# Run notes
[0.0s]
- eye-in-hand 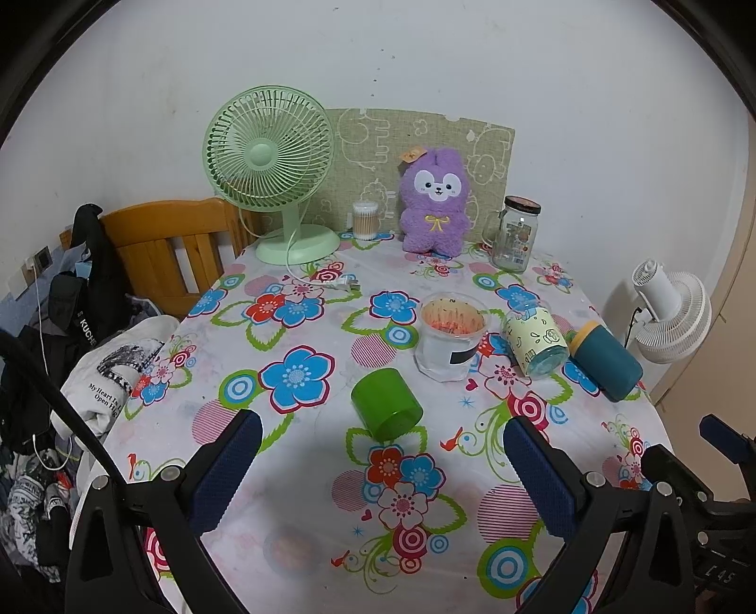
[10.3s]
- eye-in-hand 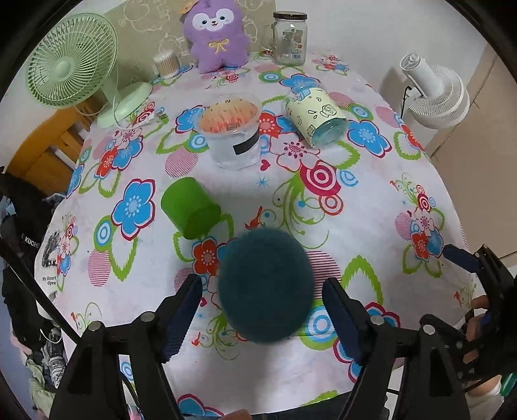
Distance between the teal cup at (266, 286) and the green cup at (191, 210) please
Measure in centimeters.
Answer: 12.1 centimetres.
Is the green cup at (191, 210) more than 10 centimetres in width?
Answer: No.
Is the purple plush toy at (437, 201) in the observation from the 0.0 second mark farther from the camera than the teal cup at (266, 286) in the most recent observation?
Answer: Yes.
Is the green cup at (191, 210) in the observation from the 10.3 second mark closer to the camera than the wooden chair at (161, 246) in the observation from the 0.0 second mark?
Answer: Yes.
